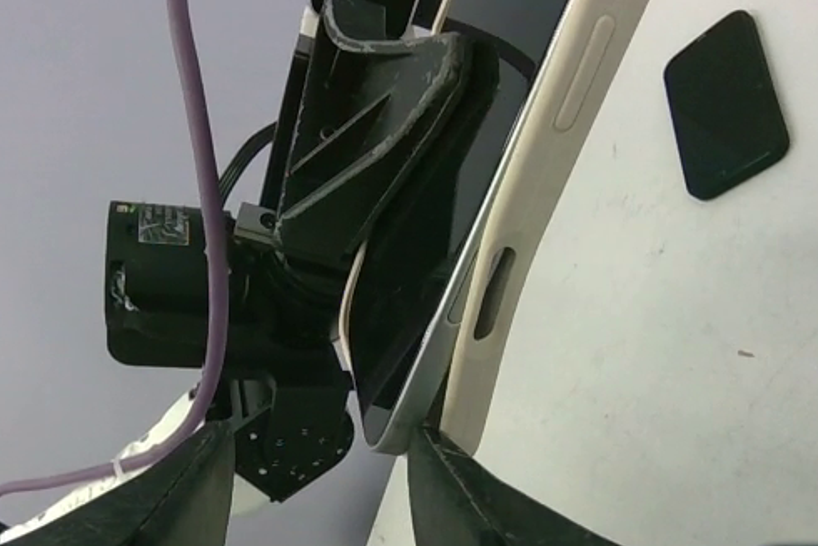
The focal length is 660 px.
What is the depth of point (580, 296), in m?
0.61
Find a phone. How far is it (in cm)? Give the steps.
Position in the image: (727, 114)
Opposite edges: (674, 119), (775, 90)
Size in pixels = sqrt((775 - 674)^2 + (119 - 90)^2) = 105 px
Actual size: about 7.8 cm
Distance = focal length * actual size / size in pixels = 660 * 7.8 / 105 = 49.0 cm
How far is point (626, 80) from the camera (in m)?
0.62
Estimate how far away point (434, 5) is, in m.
0.26
